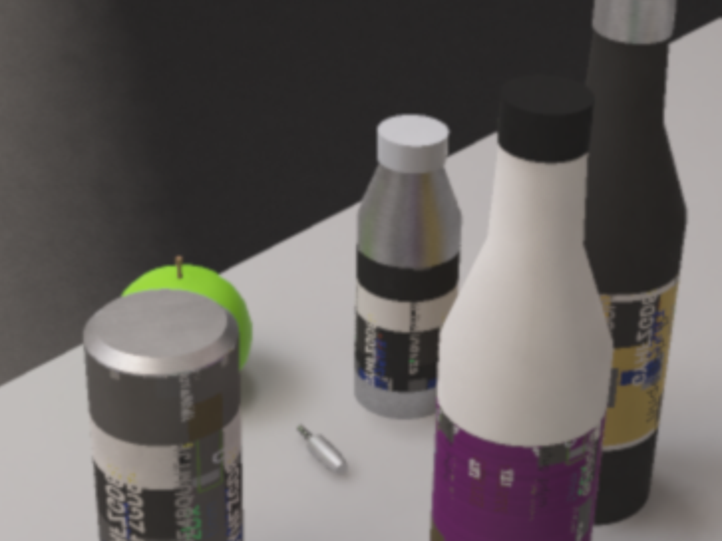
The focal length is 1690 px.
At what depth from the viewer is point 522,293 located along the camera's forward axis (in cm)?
55.1

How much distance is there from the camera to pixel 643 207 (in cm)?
64.2

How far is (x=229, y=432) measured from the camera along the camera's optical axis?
60.5cm

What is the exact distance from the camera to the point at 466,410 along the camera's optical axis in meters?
0.572

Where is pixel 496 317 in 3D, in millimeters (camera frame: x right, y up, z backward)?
(44, -15, -556)

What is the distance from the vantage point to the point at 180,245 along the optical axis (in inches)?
105.95

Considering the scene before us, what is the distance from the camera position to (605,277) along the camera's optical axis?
0.651 meters

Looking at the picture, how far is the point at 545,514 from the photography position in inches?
23.02

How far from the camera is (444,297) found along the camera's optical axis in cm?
75.3

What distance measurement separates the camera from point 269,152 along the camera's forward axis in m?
2.981

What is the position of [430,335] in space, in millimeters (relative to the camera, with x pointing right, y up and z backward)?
(31, -29, -758)
